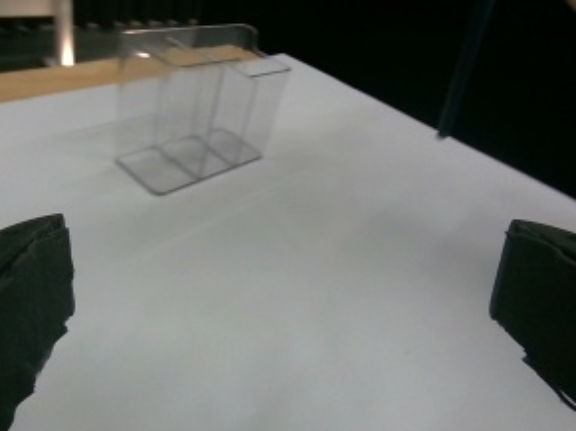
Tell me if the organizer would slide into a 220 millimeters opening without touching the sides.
Yes
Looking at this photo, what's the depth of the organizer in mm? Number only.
287
